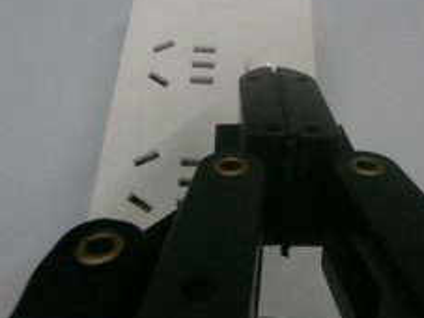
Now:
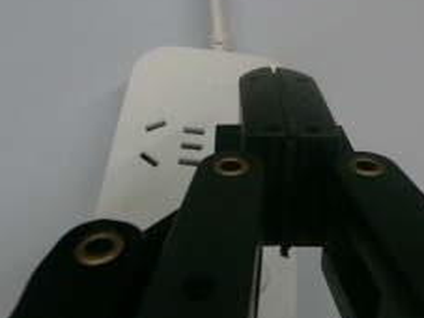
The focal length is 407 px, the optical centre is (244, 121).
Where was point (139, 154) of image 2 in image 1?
[147, 76]
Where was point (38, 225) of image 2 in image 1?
[49, 162]
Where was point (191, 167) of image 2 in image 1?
[204, 87]
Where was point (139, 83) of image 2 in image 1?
[143, 6]
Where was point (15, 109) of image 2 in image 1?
[18, 50]
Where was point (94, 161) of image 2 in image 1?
[103, 97]
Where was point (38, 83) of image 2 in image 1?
[39, 23]
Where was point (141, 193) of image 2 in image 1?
[152, 115]
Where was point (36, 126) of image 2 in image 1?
[40, 65]
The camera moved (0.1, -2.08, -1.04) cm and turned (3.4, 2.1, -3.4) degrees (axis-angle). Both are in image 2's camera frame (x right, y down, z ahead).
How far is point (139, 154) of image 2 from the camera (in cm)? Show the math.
Match in image 1: (147, 76)
Lens distortion: small
Without the rotation = (147, 76) rotated by (-3.4, -2.1, 3.4) degrees = (134, 94)
Disparity in y = 94 - 154 = -60 px
Pixels from centre = 94 - 121 = -27 px
Depth = (focal length * move down - pixels from centre * move ahead) / disparity = (407 * (-2.08) - (-27) * (-1.04)) / (-60) = (-846.56 - 28.08) / (-60) = -874.64 / (-60) = 14.6 cm
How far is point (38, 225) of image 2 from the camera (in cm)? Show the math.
Match in image 1: (49, 162)
Lens distortion: small
Without the rotation = (49, 162) rotated by (-3.4, -2.1, 3.4) degrees = (26, 175)
Disparity in y = 175 - 225 = -50 px
Pixels from centre = 175 - 121 = 54 px
Depth = (focal length * move down - pixels from centre * move ahead) / disparity = (407 * (-2.08) - 54 * (-1.04)) / (-50) = (-846.56 - (-56.16)) / (-50) = -790.4 / (-50) = 15.8 cm
